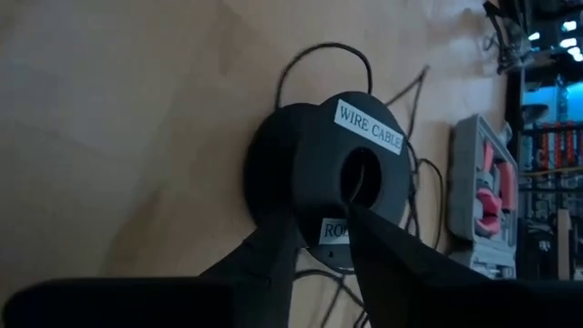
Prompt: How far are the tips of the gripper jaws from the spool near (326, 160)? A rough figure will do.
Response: ~2 cm

